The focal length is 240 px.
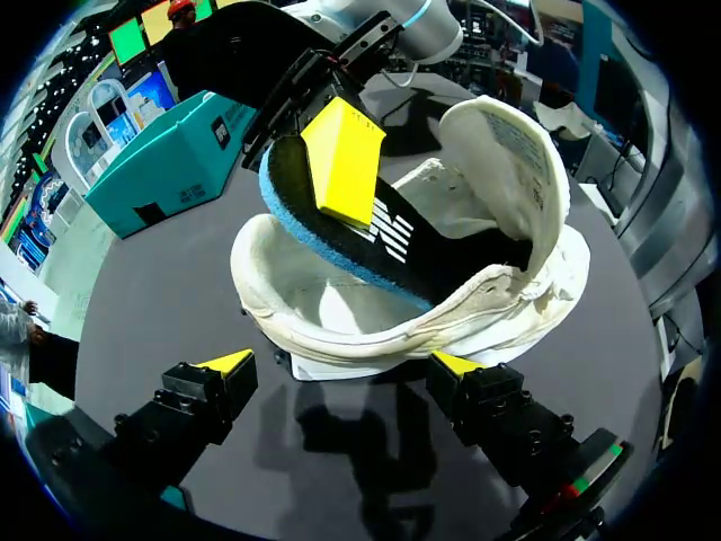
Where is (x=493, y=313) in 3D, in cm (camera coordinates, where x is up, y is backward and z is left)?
(-2.2, -10.1, -6.9)

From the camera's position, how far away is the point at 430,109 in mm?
410

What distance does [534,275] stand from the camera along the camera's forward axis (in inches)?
3.53

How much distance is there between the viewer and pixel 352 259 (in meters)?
0.068

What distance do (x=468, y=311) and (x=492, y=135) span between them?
0.075 metres

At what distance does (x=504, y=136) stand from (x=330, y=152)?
0.215 feet

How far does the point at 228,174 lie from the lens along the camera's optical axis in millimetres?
348

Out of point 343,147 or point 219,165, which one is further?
point 219,165

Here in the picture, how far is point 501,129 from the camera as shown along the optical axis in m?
0.064

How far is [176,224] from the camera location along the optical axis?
309 millimetres

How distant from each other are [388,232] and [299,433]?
163mm

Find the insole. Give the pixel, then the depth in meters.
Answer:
(388, 242), 0.083 meters

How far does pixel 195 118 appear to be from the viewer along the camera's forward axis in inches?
9.38

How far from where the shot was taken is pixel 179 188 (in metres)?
0.285

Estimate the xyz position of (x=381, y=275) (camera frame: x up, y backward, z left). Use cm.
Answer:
(-0.2, -7.4, -0.9)

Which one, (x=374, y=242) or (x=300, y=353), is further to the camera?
(x=300, y=353)

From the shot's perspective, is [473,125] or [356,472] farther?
[356,472]

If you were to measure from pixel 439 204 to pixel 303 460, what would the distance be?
0.678 ft
